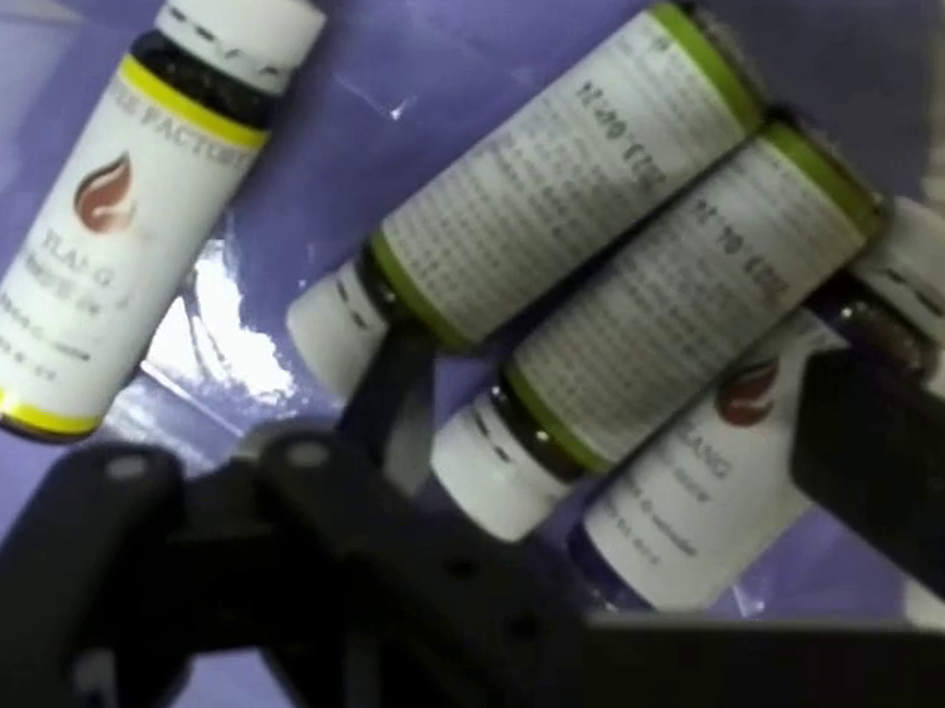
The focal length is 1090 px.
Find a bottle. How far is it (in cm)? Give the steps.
Position in the image: (173, 137)
Edges: (66, 162), (204, 240)
Size in pixels = sqrt((204 - 66)^2 + (240 - 162)^2) = 159 px
Actual size ≈ 2.2 cm
Depth = focal length * actual size / size in pixels = 1090 * 2.2 / 159 = 15.1 cm
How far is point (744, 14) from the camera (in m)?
0.173
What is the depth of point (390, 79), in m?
0.176
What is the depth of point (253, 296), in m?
0.185
